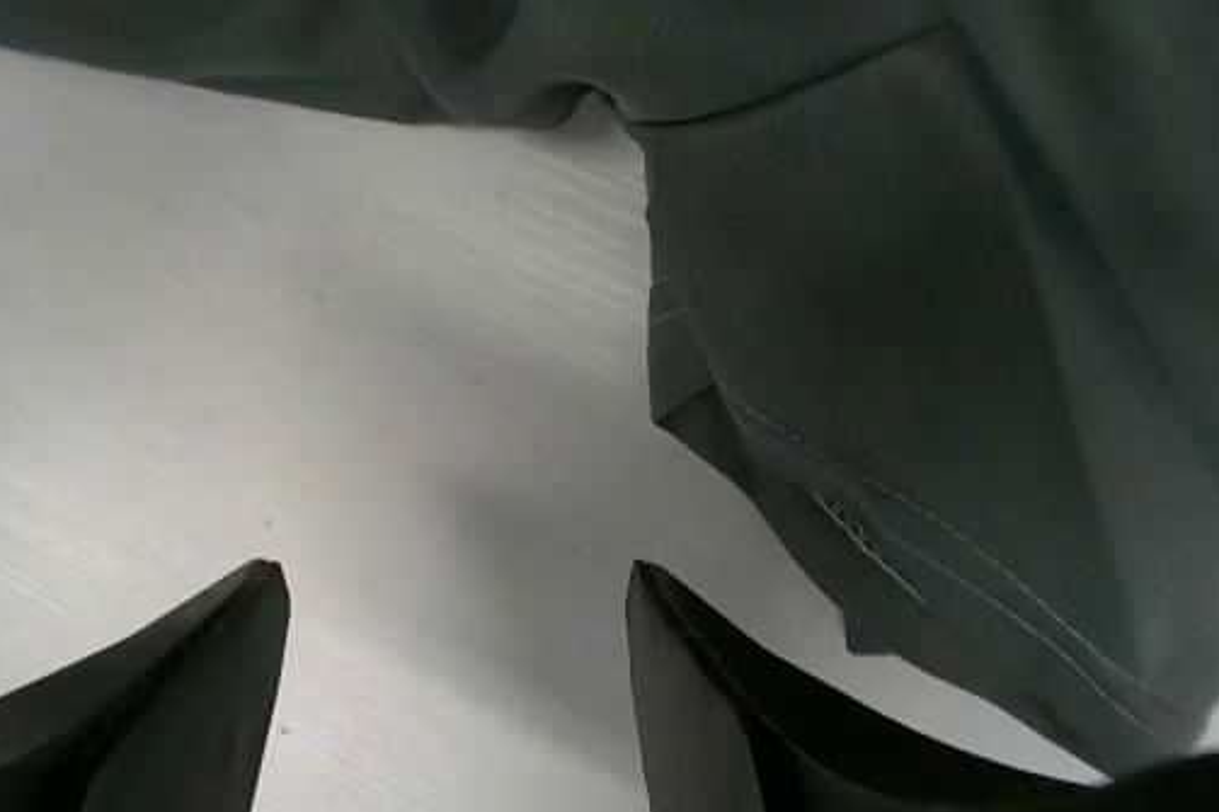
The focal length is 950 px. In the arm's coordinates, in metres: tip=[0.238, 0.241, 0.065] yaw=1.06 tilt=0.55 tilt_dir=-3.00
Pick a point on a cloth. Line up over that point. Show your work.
Cloth: pixel (948, 122)
Spot straight below the gripper: (558, 445)
Gap right in the picture: about 0.061 m
Gap up in the picture: about 0.067 m
Picture right, in the arm's axes = (cos(yaw), sin(yaw)) = (cos(1.06), sin(1.06)) = (0.489, 0.872)
Picture up, in the arm's axes = (-sin(yaw), cos(yaw)) = (-0.872, 0.489)
Move = gap right * picture right + gap up * picture up = 0.061 * (0.489, 0.872) + 0.067 * (-0.872, 0.489) = (-0.029, 0.086) m
Target = tip + move = (0.238, 0.241) + (-0.029, 0.086) = (0.209, 0.327) m
Length of the move = sqrt((-0.029)^2 + 0.086^2) = 0.091 m
Lined up already (within 0.02 m)? 0.091 >= 0.02, so no
